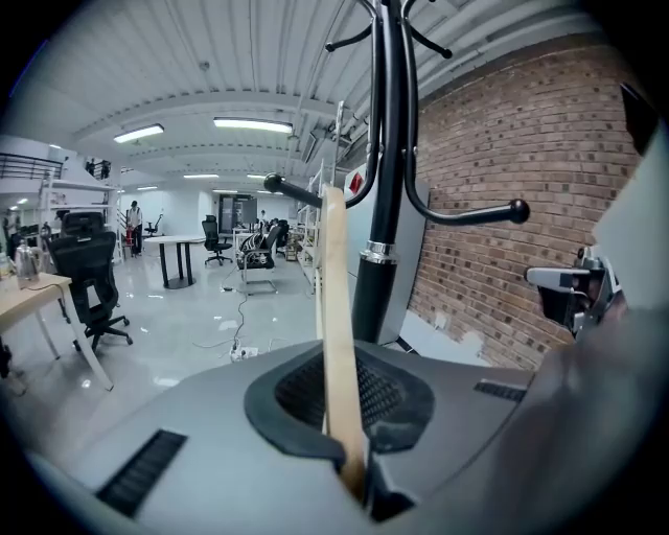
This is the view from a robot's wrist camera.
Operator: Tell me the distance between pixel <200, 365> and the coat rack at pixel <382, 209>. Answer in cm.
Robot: 146.0 cm.
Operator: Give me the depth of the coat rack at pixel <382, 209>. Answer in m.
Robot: 0.167 m.
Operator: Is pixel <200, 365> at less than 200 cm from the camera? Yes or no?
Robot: Yes.
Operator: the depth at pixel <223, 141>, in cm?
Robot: 253.5 cm.
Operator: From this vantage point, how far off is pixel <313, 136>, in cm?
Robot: 233.6 cm.
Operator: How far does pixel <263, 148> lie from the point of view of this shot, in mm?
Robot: 3099 mm.
